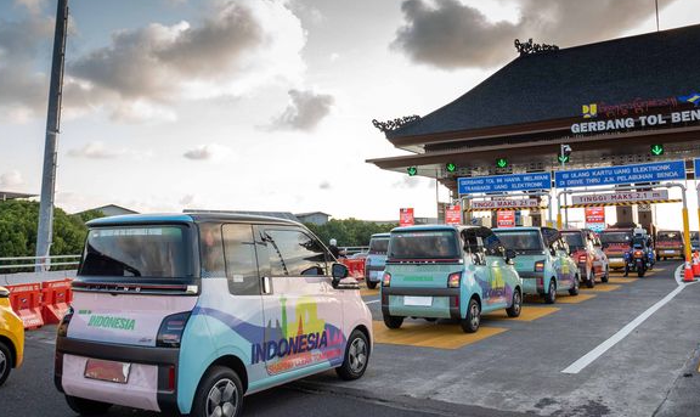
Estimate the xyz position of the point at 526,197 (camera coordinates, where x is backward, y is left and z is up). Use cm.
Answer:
(-3362, -1044, 64)

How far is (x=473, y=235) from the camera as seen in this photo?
10.8 m

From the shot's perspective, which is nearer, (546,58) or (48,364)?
(48,364)

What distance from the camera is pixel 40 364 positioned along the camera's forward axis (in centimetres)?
805

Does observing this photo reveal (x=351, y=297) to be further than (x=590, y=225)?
No

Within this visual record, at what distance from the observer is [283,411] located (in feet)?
18.5

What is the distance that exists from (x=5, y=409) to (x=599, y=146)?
34151mm

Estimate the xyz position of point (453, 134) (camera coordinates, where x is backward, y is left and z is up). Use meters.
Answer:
(-40.63, -7.42, 5.29)

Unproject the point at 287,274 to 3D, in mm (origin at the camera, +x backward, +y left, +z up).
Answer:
(-5819, 637, -668)

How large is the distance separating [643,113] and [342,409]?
36.3 meters

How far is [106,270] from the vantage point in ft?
16.9

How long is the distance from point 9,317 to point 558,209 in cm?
2562

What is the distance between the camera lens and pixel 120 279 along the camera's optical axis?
16.3 ft

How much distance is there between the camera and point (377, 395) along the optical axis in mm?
6184

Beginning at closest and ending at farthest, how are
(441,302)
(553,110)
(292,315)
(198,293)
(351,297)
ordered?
(198,293) → (292,315) → (351,297) → (441,302) → (553,110)

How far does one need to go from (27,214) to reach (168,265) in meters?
63.2

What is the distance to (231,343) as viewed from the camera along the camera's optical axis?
16.2 ft

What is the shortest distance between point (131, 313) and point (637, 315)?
10822mm

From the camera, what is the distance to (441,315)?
10014 mm

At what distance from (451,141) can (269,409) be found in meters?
37.7

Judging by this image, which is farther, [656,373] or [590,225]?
[590,225]

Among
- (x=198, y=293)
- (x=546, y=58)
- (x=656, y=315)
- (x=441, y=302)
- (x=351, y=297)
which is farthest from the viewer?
(x=546, y=58)

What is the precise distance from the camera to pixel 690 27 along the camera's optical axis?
44.5 m
